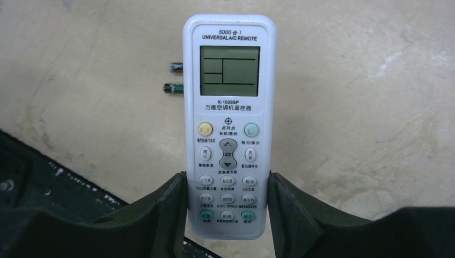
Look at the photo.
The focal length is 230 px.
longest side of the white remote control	127mm.
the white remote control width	47mm.
